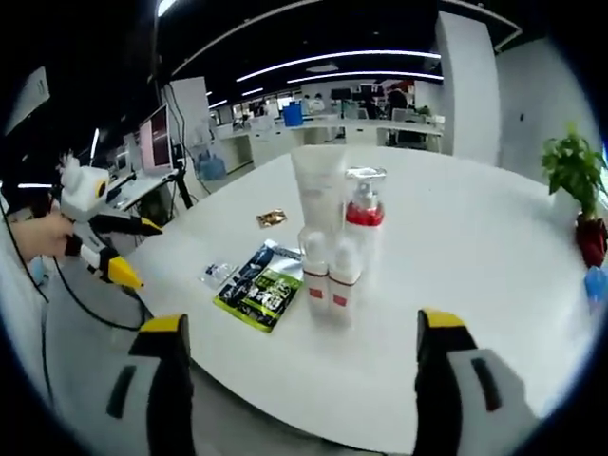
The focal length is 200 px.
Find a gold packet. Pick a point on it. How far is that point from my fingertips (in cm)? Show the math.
Where the fingertips would meet: pixel (319, 308), depth ~ 12.8 cm
Gold packet: pixel (275, 218), depth ~ 46.1 cm
Forward = object depth - fingertip depth = 46.1 - 12.8 = 33.3 cm
Right of the fingertips ~ -7.3 cm
Down from the fingertips ~ -7.6 cm
Total distance = sqrt(forward**2 + right**2 + down**2) = sqrt(33.3**2 + (-7.3)**2 + (-7.6)**2) = 34.9 cm
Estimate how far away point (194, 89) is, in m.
3.308
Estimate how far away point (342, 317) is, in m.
0.211
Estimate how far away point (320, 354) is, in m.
0.190
